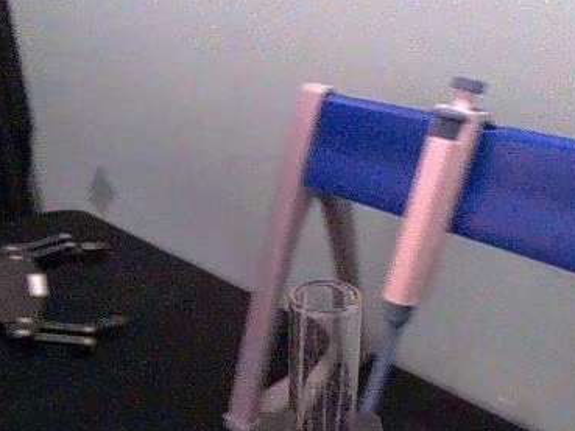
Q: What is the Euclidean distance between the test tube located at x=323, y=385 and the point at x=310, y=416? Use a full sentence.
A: The distance of the test tube located at x=323, y=385 from the point at x=310, y=416 is about 0.008 metres.
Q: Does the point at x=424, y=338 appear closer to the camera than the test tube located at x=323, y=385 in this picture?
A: Nope
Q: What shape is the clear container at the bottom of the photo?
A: It is an upright cylinder with a round, open top.
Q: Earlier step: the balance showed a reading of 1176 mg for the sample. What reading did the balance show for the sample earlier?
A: 1176 mg
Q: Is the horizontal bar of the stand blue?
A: Yes, it's blue.
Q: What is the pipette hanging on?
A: The stand's blue bar.
